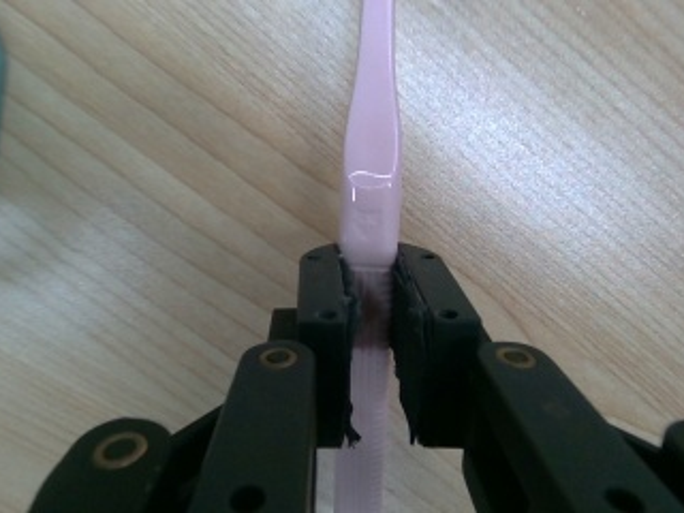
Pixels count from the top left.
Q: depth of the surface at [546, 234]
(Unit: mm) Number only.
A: 129
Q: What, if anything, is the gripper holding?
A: The gripper is holding a pale pink object that appears to be a toothbrush.
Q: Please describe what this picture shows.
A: The picture shows a black two-fingered gripper grasping a slender, pale pink toothbrush-like object above a light wood-grain surface.
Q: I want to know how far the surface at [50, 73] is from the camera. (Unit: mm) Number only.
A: 120
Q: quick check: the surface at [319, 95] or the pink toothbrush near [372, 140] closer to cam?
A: pink toothbrush near [372, 140]
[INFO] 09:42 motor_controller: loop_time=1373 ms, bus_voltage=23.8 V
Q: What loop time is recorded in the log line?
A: The recorded loop time is 1373 ms.
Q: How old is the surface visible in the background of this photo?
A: The age of the surface cannot be determined from the photo.
